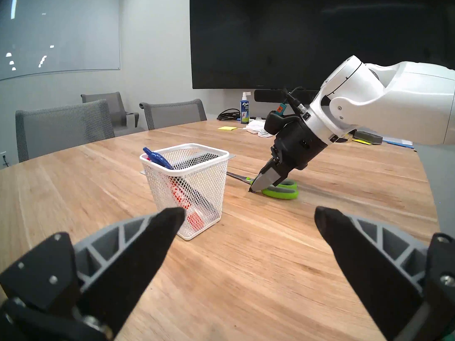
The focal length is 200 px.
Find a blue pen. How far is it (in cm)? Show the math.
Position in the image: (158, 157)
Edges: (144, 152), (171, 165)
Span in pixels = sqrt((171 - 144)^2 + (165 - 152)^2) = 30 px
Physical span: about 3.6 cm
Depth = focal length * physical span / span in pixels = 200 * 3.6 / 30 = 24.0 cm
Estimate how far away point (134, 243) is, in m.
0.070
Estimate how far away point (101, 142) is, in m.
0.769
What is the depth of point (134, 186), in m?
0.415
